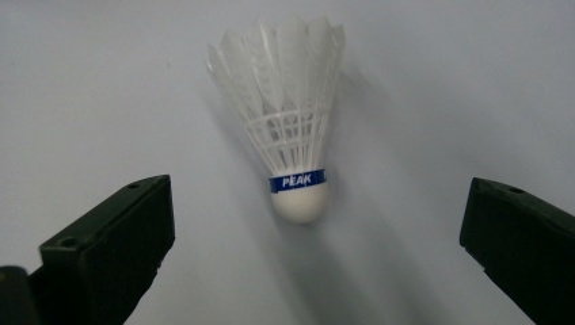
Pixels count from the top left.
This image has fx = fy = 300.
the shuttlecock at pixel (292, 122) further from lens than the point at (102, 72)
Reply YES or NO.
=> NO
From this vantage point, how far off is the point at (21, 199) in centimetres? Number only.
=> 16.1
I need to know if the point at (410, 194) is closer than 30 cm to the camera. Reply YES or NO.
=> YES
i need the depth for the point at (456, 22)
Answer in centimetres. Number only.
=> 16.4
What is the depth value of the point at (373, 94) in centimetres? Number only.
=> 15.7
The shuttlecock at pixel (292, 122) is how far from the point at (21, 199) in centimetres? Number only.
=> 15.9
